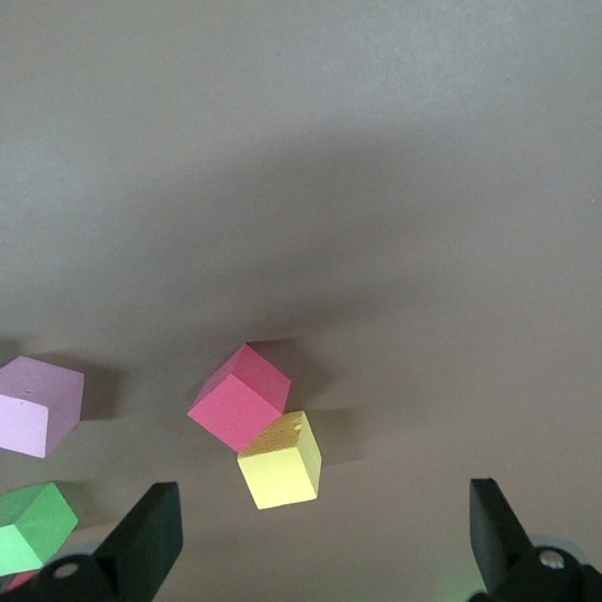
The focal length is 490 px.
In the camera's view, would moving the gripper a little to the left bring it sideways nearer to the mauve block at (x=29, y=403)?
yes
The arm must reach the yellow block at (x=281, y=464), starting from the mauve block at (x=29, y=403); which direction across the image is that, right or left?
right
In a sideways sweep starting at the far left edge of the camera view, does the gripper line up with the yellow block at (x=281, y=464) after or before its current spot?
before
